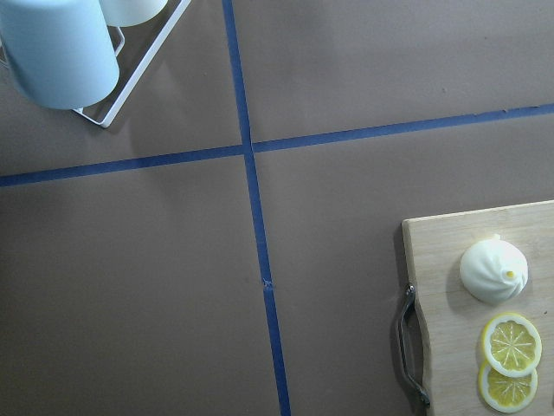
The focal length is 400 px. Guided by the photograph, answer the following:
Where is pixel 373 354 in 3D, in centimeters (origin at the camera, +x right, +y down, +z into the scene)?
(9.4, 14.1, 39.4)

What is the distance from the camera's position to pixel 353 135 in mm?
403

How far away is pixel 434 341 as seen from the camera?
0.382m

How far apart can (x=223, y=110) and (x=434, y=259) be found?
250 mm

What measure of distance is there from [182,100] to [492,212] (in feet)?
1.057

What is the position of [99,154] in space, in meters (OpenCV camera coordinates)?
(-0.171, -0.054, 0.388)

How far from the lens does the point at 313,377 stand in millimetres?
390

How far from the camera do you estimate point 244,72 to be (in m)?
0.399

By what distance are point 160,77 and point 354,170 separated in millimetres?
211

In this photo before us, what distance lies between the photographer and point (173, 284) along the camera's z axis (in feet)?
1.267

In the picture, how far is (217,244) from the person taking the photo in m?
0.390

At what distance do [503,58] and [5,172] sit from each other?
1.666ft

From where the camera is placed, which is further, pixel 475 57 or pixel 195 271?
pixel 475 57

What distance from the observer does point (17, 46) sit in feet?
0.841

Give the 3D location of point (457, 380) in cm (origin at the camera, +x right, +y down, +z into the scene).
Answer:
(17.1, 16.1, 38.2)

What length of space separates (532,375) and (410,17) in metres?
0.370

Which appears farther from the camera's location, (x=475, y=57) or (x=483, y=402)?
(x=475, y=57)

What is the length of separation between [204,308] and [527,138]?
14.52 inches

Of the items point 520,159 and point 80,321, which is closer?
point 80,321

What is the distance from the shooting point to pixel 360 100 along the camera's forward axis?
40.5cm

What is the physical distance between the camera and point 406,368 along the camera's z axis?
390mm
